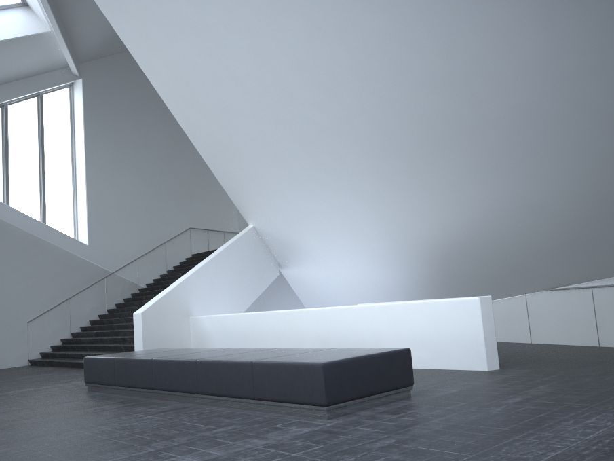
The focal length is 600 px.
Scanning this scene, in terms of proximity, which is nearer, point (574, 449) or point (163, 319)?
point (574, 449)

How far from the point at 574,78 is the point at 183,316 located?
10.1 m

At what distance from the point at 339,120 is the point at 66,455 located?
8.09 m

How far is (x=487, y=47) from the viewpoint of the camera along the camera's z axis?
27.5 feet

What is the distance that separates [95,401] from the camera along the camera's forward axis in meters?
8.70

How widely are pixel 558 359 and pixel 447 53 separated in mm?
5130

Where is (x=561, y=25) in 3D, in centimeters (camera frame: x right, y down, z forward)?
(315, -254, 751)

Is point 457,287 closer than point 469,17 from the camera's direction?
No

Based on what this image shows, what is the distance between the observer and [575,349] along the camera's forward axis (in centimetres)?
1091

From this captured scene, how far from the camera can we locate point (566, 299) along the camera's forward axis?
11914 mm

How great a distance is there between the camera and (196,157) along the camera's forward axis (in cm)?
2575

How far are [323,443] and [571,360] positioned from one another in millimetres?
5896

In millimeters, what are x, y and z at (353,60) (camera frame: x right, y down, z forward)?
(771, -2851, 10100)

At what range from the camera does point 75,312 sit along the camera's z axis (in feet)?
63.8

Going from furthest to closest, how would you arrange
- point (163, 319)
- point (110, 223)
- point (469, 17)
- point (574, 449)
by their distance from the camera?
point (110, 223), point (163, 319), point (469, 17), point (574, 449)

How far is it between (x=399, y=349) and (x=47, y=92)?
1759cm

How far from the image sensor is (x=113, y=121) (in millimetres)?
21938

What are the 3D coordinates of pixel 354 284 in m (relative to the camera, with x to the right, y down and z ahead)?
(1.40, 1.59, 17.81)

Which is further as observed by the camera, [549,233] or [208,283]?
[208,283]

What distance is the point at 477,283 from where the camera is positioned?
45.1 ft

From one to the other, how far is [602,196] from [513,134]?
66.3 inches

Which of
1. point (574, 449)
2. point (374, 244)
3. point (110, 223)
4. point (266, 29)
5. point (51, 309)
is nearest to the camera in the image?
point (574, 449)

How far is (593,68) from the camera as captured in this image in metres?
7.74
